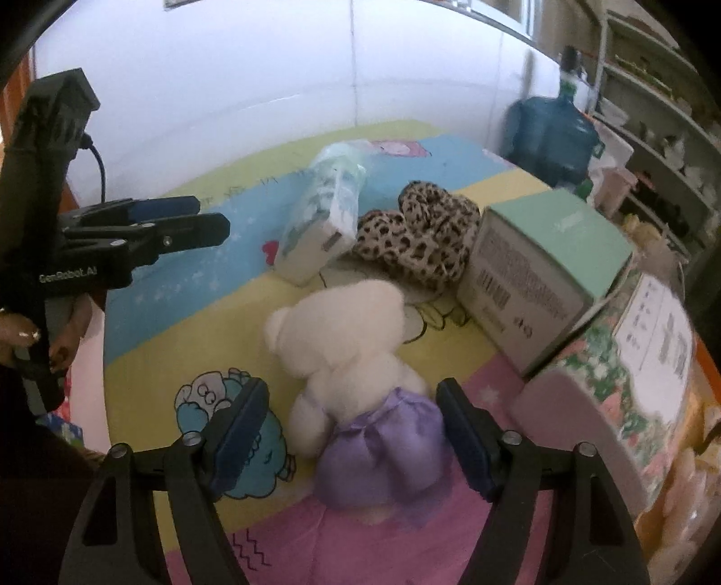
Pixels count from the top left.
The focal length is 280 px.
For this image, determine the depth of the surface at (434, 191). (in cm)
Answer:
Approximately 18.9 centimetres.
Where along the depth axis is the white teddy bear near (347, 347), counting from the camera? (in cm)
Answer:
That's 10.5 centimetres.
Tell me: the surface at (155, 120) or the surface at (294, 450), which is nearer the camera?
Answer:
Should be the surface at (294, 450).
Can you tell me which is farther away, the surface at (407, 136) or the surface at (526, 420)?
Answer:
I'd go with the surface at (407, 136).
